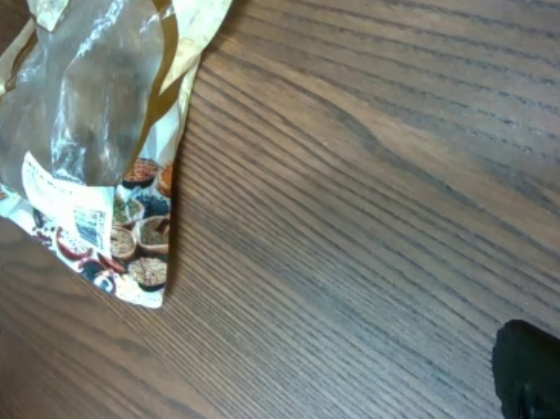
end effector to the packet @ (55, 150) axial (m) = 0.111
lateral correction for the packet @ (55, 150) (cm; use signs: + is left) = +8.2
